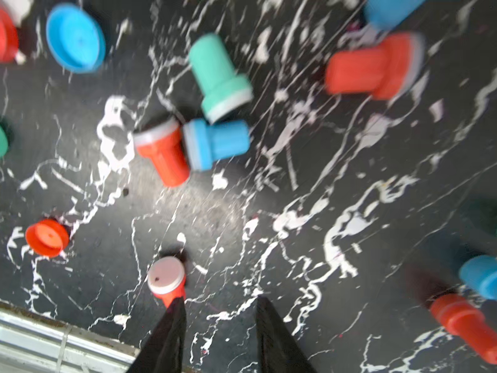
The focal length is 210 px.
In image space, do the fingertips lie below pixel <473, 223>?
yes
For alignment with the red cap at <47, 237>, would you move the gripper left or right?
left
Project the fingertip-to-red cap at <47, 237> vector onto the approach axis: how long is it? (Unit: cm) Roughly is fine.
6 centimetres
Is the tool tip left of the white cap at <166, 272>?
no
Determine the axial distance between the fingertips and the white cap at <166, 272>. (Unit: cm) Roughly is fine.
5 centimetres
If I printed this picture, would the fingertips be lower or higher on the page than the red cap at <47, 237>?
lower
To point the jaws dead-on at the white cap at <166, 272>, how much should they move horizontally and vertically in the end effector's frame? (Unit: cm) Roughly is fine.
4 centimetres left, 3 centimetres down
